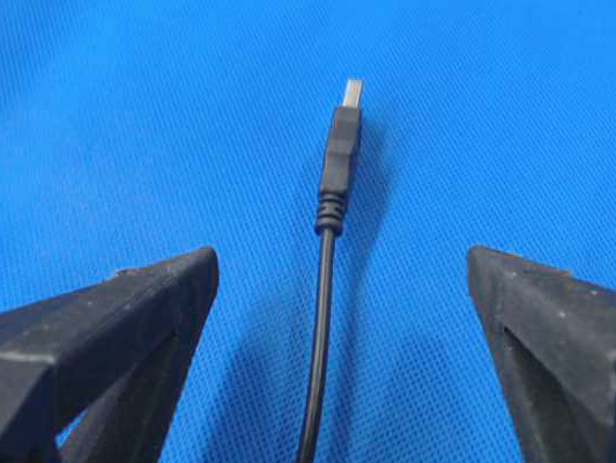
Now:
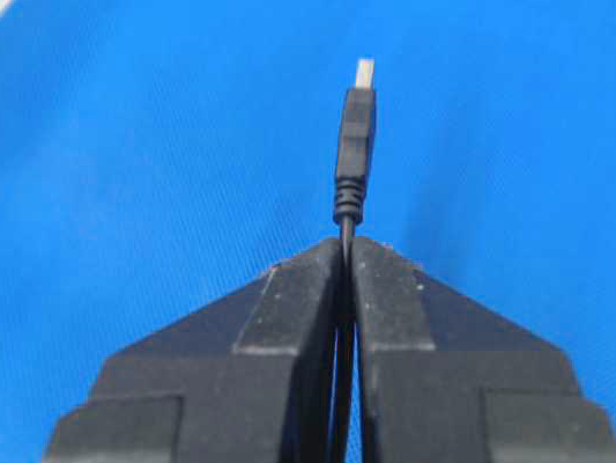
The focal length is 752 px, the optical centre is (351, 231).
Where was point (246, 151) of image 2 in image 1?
[221, 116]
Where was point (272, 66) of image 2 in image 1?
[248, 32]
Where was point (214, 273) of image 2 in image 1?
[185, 241]
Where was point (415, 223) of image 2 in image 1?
[401, 186]
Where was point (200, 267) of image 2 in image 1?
[170, 235]
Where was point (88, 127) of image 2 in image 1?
[53, 96]
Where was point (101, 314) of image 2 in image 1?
[62, 285]
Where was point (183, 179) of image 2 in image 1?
[153, 146]
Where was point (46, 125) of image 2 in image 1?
[8, 94]
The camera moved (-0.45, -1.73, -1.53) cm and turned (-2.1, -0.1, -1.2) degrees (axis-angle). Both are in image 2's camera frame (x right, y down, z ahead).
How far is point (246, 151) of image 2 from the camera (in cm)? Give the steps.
Same point in image 1: (221, 116)
Lens distortion: small
With the camera's turn undone = (221, 116) rotated by (2.1, 0.1, 1.2) degrees = (224, 85)
Disparity in y = 85 - 151 = -66 px
Pixels from centre = 85 - 231 = -146 px
Depth = (focal length * move down - pixels from centre * move ahead) / disparity = (752 * (-1.73) - (-146) * (-1.53)) / (-66) = (-1300.96 - 223.38) / (-66) = -1524.34 / (-66) = 23.1 cm
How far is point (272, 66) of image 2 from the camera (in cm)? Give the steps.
Same point in image 1: (248, 32)
Lens distortion: small
With the camera's turn undone = (248, 32) rotated by (2.1, 0.1, 1.2) degrees = (253, 0)
Disparity in y = 0 - 66 = -66 px
Pixels from centre = 0 - 231 = -231 px
Depth = (focal length * move down - pixels from centre * move ahead) / disparity = (752 * (-1.73) - (-231) * (-1.53)) / (-66) = (-1300.96 - 353.43) / (-66) = -1654.39 / (-66) = 25.1 cm
